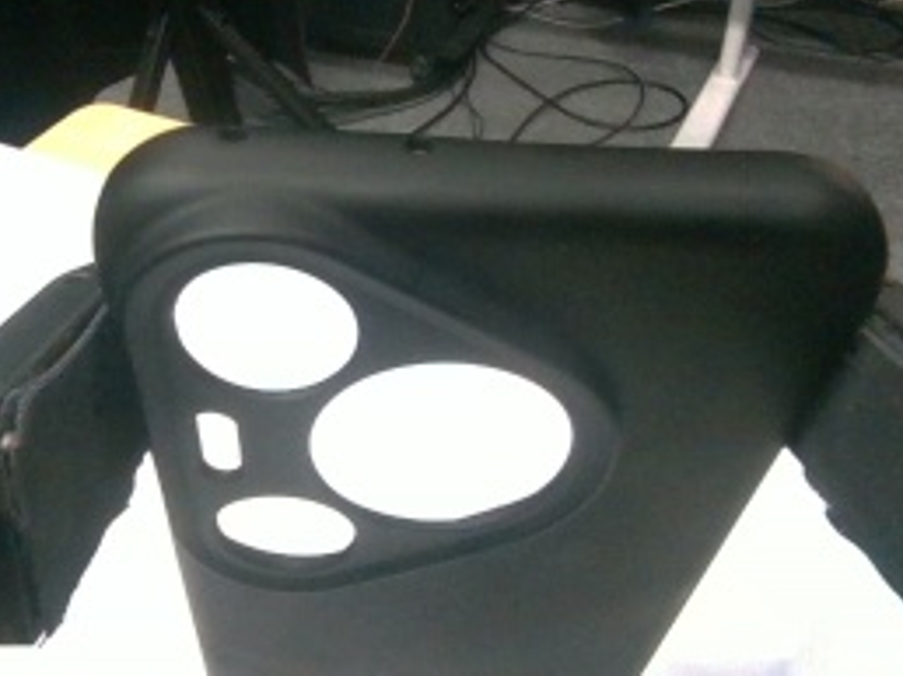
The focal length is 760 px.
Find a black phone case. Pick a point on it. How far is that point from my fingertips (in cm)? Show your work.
Where the fingertips would meet: at (443, 298), depth ≈ 11.2 cm
Black phone case: at (484, 415), depth ≈ 8.1 cm
Ahead = object depth - fingertip depth = 8.1 - 11.2 = -3.1 cm
Right of the fingertips ≈ 0.2 cm
Down from the fingertips ≈ 1.1 cm
Distance = sqrt(ahead^2 + right^2 + down^2) = sqrt((-3.1)^2 + 0.2^2 + 1.1^2) = 3.3 cm
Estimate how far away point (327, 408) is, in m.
0.082
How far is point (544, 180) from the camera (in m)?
0.071
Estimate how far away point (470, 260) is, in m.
0.072
